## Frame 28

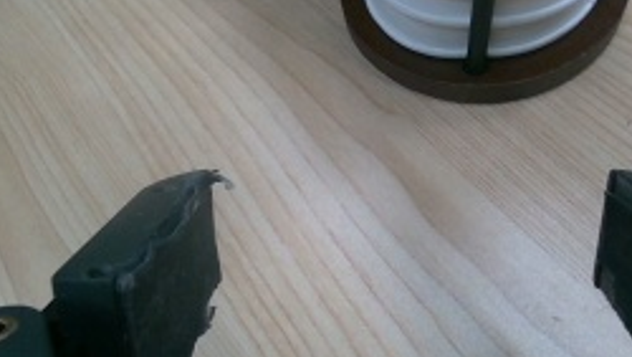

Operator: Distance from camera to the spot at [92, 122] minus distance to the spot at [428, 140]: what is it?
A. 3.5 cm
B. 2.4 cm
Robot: A
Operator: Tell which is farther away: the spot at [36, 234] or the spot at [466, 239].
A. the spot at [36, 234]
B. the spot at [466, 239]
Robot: A
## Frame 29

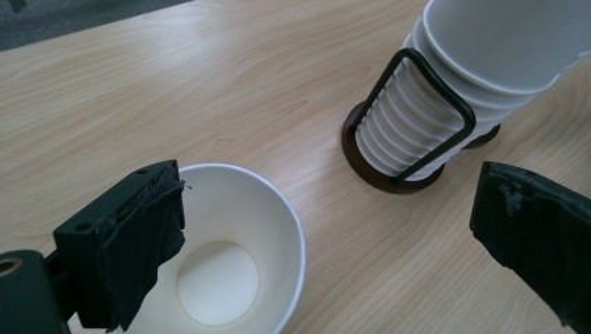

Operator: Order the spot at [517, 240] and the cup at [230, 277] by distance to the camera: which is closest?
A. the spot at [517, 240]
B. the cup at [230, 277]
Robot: A
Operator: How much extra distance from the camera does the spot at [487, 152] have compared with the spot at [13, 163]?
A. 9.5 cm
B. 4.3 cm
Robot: A
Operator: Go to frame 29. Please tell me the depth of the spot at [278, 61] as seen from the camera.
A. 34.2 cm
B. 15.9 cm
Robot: A
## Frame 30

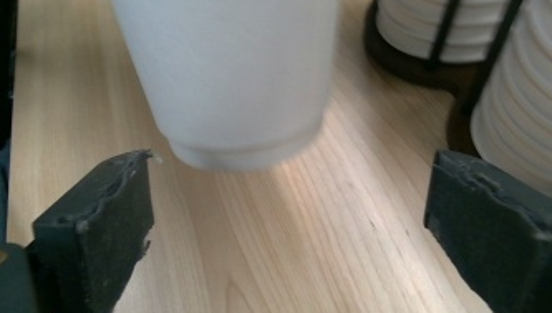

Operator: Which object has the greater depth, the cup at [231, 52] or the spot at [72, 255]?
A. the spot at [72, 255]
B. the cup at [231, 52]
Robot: B
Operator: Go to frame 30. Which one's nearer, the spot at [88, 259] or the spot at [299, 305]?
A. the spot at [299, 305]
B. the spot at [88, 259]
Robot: B
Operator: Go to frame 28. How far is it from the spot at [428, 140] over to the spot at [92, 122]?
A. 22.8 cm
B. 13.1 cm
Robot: B
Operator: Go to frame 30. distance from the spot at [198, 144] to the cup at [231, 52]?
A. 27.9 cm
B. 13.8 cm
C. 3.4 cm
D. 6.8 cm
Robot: C
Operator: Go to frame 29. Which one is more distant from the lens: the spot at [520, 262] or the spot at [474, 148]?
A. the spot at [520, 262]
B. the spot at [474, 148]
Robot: B
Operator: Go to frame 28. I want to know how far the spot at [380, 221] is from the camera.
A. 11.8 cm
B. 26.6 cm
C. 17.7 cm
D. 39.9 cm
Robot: C
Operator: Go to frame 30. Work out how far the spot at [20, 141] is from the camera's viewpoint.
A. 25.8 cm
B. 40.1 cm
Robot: A
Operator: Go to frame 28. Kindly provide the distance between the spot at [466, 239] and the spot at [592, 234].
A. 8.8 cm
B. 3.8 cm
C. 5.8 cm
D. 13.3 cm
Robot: B
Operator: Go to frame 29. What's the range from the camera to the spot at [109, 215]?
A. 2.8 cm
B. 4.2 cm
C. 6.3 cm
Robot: C
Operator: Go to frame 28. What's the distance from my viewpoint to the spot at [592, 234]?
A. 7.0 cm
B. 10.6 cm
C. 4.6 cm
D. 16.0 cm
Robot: D
